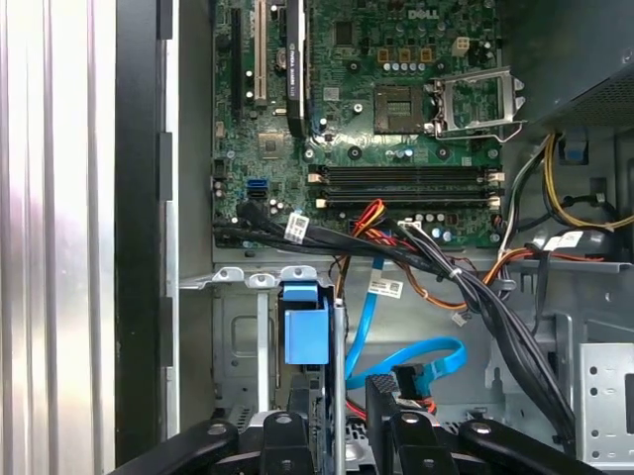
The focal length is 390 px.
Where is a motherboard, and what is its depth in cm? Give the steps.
Position in the image: (329, 99)
Opposite edges: (213, 123), (486, 123)
Apparent size = 486 - 213 = 273 px
Actual size ≈ 22.5 cm
Depth = focal length · actual size / apparent size = 390 · 22.5 / 273 = 32.1 cm
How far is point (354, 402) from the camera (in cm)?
34.3
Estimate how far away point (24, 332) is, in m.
0.35
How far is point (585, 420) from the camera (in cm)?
18.7
